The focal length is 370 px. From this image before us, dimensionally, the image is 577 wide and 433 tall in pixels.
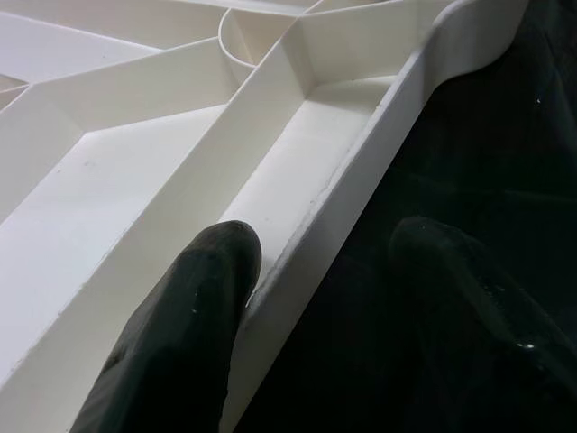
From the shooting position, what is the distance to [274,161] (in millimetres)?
156

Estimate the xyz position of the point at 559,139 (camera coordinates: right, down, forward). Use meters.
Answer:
(0.088, -0.025, 0.118)

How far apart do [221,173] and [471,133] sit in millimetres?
96

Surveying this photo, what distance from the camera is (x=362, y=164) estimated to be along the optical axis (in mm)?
109

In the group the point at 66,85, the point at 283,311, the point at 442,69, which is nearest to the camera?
the point at 283,311

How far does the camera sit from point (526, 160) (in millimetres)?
120

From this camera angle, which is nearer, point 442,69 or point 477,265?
point 477,265

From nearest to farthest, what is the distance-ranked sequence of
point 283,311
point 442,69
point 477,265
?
point 477,265
point 283,311
point 442,69

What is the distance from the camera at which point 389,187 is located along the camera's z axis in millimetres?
129

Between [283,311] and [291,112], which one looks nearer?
[283,311]

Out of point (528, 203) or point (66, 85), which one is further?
point (66, 85)

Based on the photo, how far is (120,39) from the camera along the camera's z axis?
22.8 centimetres

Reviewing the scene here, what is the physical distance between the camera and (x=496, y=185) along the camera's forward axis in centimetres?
12.1

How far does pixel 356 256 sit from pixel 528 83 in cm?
9.8

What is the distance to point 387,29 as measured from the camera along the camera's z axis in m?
0.140

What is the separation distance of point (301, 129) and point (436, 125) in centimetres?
5.6

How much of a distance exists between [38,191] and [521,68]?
0.239 metres

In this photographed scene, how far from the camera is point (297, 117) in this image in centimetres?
16.5

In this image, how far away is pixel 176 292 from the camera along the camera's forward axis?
0.203 ft

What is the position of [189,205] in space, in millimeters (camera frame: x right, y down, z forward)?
(-37, -4, 135)

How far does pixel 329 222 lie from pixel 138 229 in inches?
2.44

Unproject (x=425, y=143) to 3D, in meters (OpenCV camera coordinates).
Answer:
(0.051, -0.028, 0.138)

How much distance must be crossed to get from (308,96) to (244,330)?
120mm
